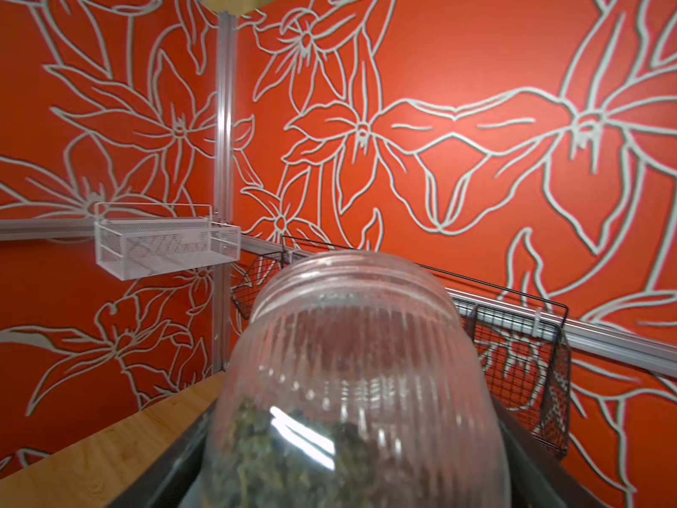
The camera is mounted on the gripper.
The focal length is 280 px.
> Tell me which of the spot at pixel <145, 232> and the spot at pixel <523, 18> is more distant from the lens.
I'd go with the spot at pixel <145, 232>.
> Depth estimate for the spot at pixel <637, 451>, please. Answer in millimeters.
Depth: 366 millimeters.
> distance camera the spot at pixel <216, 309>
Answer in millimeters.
Roughly 905 millimeters from the viewpoint.
